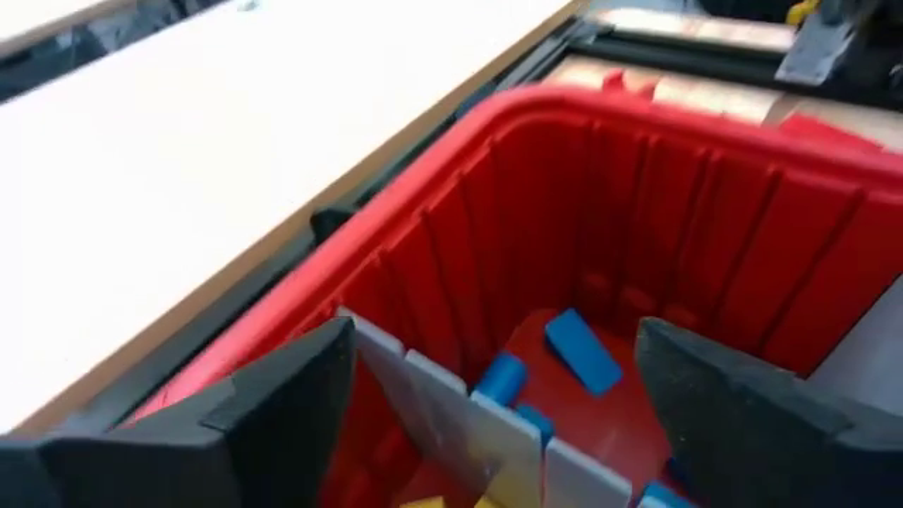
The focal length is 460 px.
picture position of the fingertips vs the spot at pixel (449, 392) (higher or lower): Higher.
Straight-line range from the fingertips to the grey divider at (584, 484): 3 inches.
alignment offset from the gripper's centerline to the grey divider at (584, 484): 1 inch to the right; 3 inches down.
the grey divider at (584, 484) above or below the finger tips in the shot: Below.
